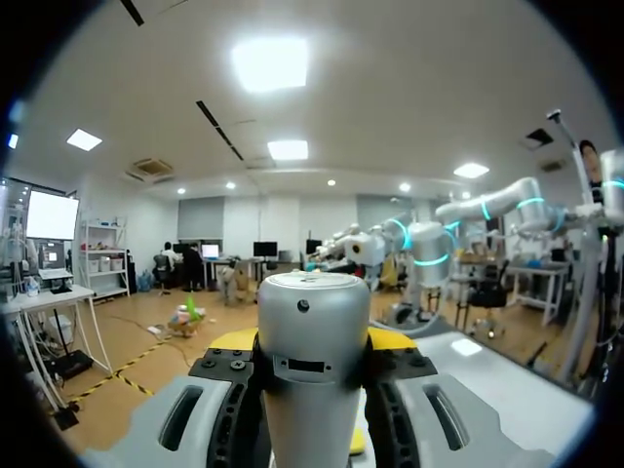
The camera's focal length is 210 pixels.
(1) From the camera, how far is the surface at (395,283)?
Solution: ~4.2 metres.
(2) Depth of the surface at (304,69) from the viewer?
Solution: ~1.3 metres.
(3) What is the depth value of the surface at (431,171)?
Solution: ~3.7 metres.
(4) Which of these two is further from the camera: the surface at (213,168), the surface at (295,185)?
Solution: The surface at (295,185).
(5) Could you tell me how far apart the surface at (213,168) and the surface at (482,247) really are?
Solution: ~5.5 metres.
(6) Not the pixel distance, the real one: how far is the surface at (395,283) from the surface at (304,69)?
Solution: ~4.1 metres.
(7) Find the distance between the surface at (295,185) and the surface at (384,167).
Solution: ~2.0 metres.
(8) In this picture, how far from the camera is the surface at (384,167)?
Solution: ~3.8 metres.
